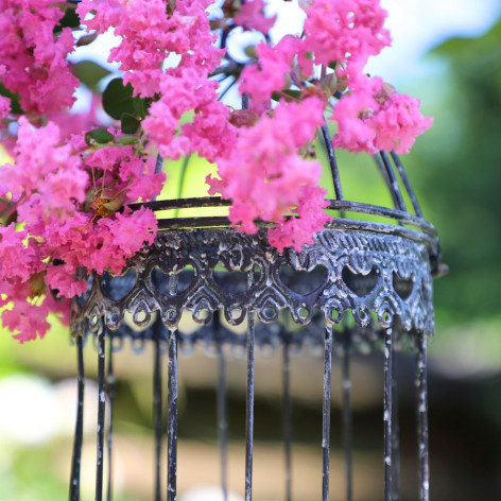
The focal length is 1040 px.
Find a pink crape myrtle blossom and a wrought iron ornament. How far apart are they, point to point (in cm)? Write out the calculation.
Pink crape myrtle blossom: pixel (275, 173), depth ≈ 44.6 cm
Wrought iron ornament: pixel (270, 291), depth ≈ 53.3 cm
Difference in the image plane ≈ 5.4 cm
Depth difference = 53.3 - 44.6 = 8.7 cm
Distance = sqrt(difference in the image plane^2 + depth difference^2) = sqrt(5.4^2 + 8.7^2) = 10.2 cm
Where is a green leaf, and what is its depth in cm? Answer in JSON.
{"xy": [123, 101], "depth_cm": 58.5}
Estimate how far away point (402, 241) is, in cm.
58.3
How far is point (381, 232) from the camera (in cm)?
56.7
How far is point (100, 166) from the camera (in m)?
0.52
